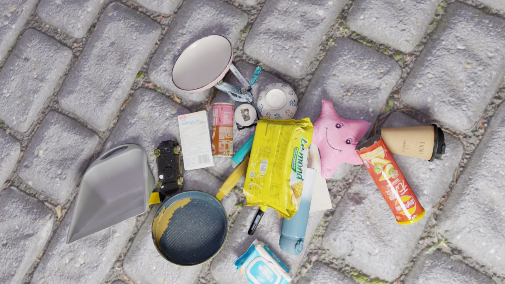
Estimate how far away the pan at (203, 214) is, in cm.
95.7
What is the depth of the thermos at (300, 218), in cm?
91.7
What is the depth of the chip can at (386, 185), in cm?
87.5
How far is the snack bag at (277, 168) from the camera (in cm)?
90.7
